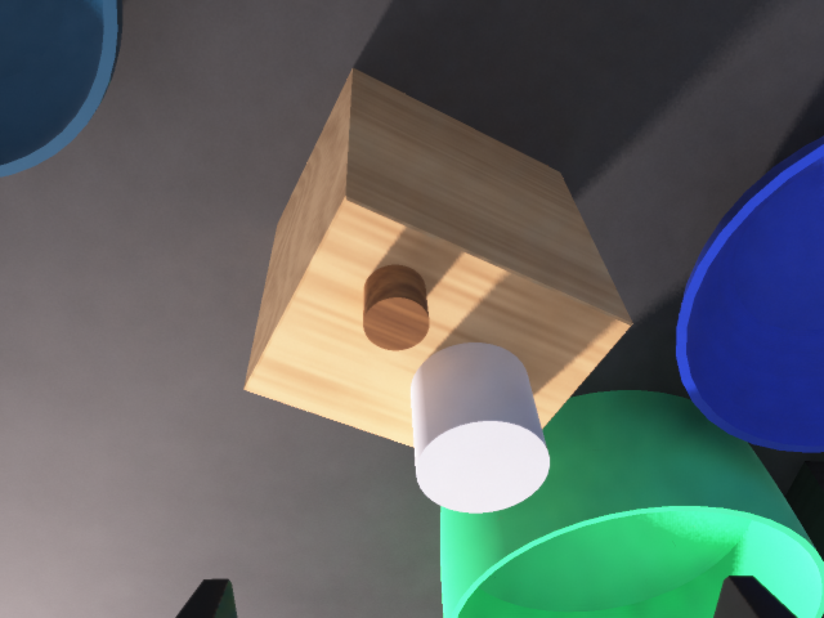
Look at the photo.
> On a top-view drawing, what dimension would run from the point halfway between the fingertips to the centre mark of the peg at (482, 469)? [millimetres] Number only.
15
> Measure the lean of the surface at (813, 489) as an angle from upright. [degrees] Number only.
0
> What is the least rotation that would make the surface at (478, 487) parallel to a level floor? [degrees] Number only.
0
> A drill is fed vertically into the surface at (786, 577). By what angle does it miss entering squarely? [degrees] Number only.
88
